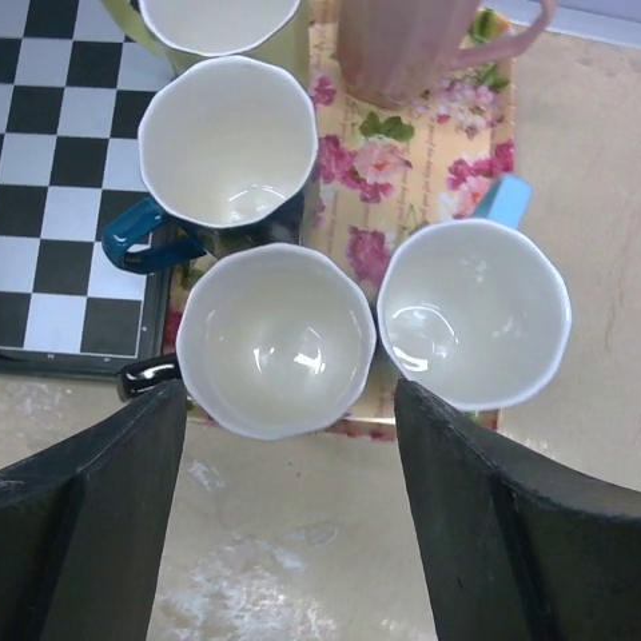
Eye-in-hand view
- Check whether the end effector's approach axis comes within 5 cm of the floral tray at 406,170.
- no
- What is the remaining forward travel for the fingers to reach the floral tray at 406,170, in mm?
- The floral tray at 406,170 is 223 mm ahead.
